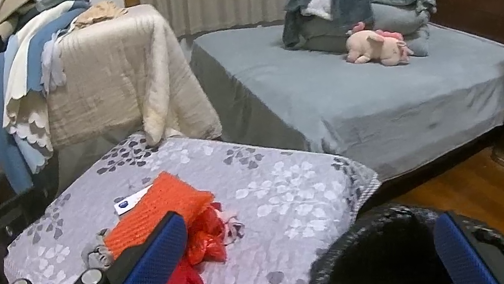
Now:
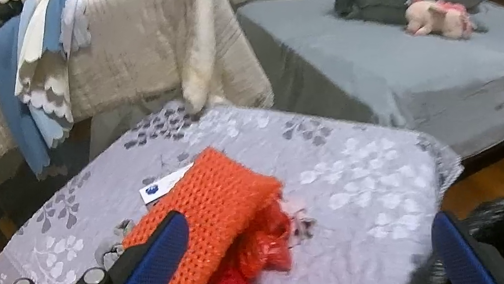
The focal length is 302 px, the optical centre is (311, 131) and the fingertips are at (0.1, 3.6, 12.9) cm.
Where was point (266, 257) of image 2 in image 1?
[205, 249]
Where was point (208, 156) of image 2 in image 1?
[164, 177]
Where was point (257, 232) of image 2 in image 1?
[198, 232]
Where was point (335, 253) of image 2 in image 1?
[258, 249]
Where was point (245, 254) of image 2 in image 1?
[191, 248]
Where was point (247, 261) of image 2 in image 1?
[192, 253]
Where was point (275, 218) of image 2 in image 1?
[212, 222]
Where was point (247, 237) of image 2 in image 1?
[191, 235]
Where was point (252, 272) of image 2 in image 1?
[196, 260]
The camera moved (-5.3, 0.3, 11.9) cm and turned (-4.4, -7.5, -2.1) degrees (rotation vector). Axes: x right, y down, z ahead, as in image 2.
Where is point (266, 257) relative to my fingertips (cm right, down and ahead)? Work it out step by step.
In image 1: (205, 249)
Lens distortion: too large to triangulate
Depth ≈ 26.6 cm
Right of the camera ≈ -4.2 cm
Down from the camera ≈ 11.9 cm
Offset = (right, down, depth) - fingertips = (-4.2, 11.9, 26.6) - (0.1, 3.6, 12.9) = (-4.3, 8.3, 13.7) cm
Between the fingers? no
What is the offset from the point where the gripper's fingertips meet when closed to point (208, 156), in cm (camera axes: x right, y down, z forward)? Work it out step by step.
In image 1: (164, 177)
Lens distortion: too large to triangulate
Depth ≈ 29.0 cm
Right of the camera ≈ -10.3 cm
Down from the camera ≈ 2.4 cm
Offset = (right, down, depth) - fingertips = (-10.3, 2.4, 29.0) - (0.1, 3.6, 12.9) = (-10.4, -1.2, 16.1) cm
Between the fingers? no
